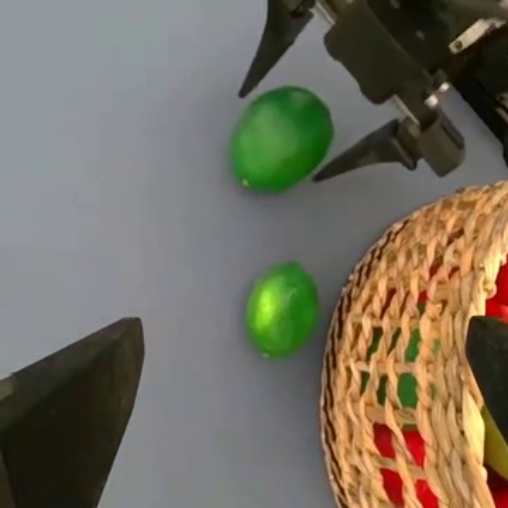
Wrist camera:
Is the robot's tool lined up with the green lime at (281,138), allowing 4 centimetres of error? yes
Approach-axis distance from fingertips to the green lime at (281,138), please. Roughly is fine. 0.23 metres
